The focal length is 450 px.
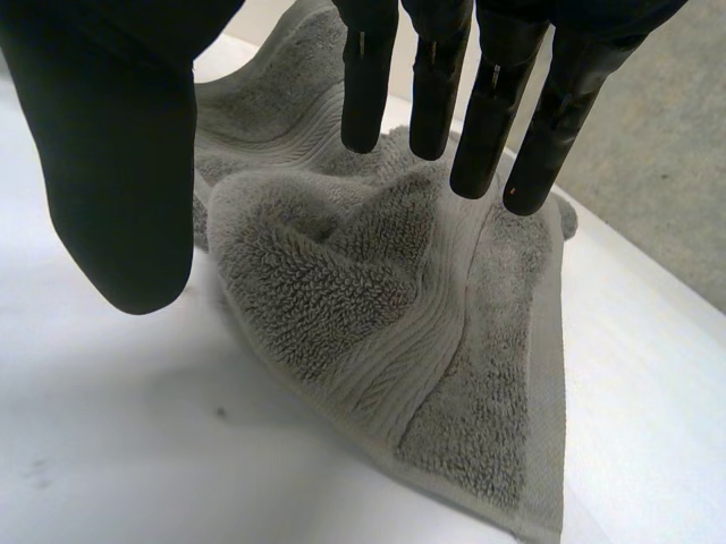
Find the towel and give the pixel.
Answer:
[374,295]

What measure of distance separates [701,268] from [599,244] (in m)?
0.15

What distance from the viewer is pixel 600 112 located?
28.90 inches

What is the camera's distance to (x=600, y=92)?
0.73m

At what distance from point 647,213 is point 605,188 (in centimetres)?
7.8

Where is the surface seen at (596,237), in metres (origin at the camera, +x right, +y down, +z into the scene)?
(0.332, -0.043, 0.623)

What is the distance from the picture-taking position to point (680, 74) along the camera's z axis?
0.64 meters

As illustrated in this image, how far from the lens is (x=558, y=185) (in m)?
0.79

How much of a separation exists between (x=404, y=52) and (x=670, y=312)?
0.55 meters

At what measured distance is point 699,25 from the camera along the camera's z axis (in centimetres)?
62.9

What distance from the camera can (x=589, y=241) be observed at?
1.939 feet

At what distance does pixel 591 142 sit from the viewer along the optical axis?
0.74 metres

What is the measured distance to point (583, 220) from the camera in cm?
67.5

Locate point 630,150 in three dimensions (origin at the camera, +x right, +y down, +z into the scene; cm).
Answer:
(42.5, -18.5, 69.5)
